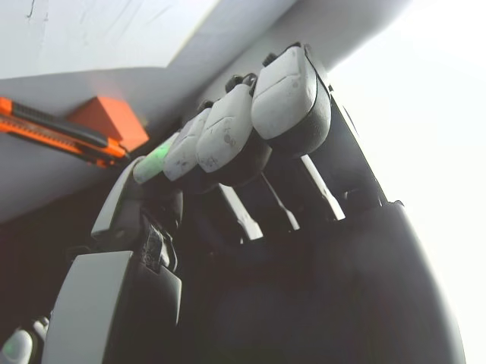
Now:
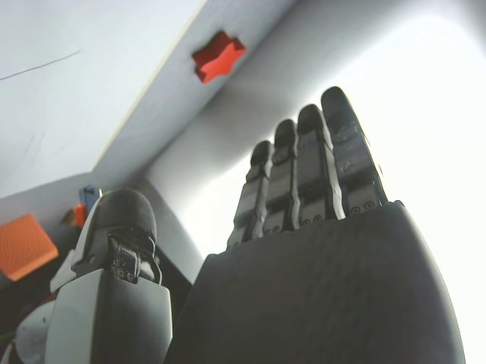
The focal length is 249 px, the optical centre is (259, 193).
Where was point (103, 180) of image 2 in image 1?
[168, 89]
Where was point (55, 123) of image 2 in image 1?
out of view
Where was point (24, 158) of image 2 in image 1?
[125, 17]
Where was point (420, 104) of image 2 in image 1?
out of view
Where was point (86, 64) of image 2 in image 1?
out of view
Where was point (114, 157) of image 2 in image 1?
[187, 57]
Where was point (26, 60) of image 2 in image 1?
out of view
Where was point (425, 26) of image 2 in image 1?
out of view
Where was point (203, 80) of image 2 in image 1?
out of view
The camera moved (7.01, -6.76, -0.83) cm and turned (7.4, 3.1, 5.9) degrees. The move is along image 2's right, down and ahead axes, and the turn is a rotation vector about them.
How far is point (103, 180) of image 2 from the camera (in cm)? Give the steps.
Same point in image 1: (168, 89)
Lens distortion: small
With the camera's turn undone = (168, 89) rotated by (-7.4, -3.1, -5.9) degrees = (148, 133)
Shift in y = 133 - 180 = -47 px
Pixels from centre = 133 - 193 = -60 px
Depth = (focal length · move down - pixels from centre · move ahead) / shift = (249 · (-6.76) - (-60) · (-0.83)) / (-47) = (-1683.24 - 49.8) / (-47) = -1733.04 / (-47) = 36.9 cm
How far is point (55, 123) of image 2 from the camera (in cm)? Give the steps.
Same point in image 1: out of view, so can't triangulate
Estimated depth ≈ 18.7 cm
